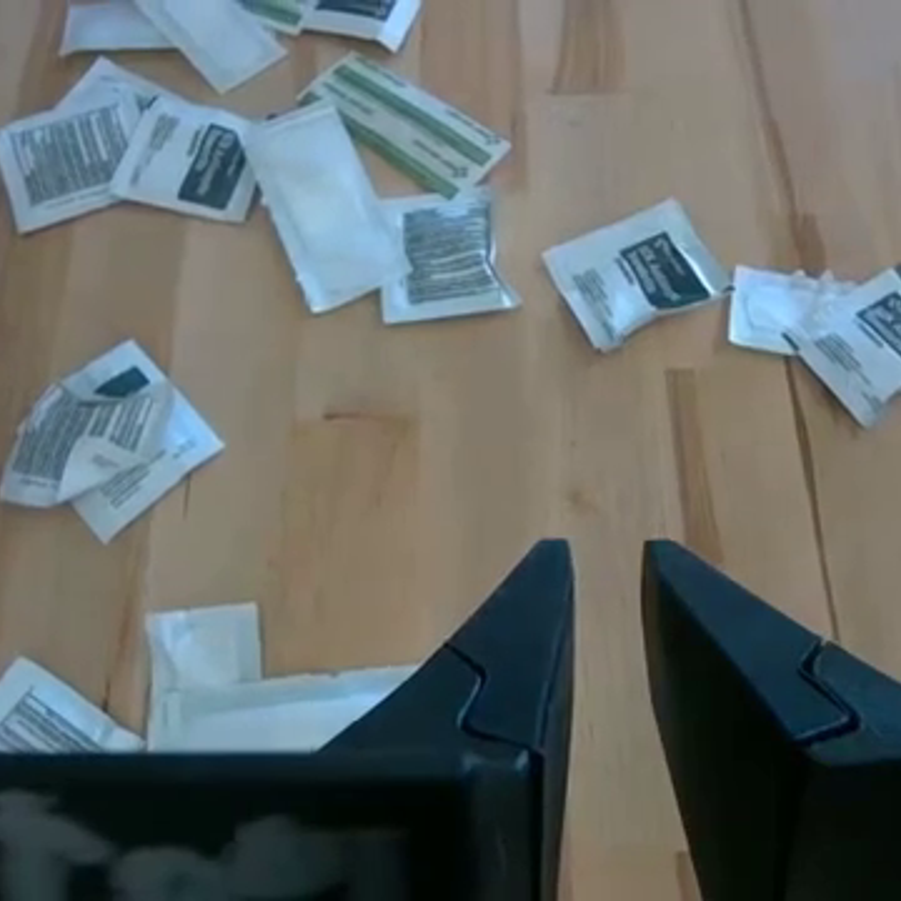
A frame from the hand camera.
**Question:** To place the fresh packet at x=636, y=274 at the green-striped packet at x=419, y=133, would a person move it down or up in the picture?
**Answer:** up

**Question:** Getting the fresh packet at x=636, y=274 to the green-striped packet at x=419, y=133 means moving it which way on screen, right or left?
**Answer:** left

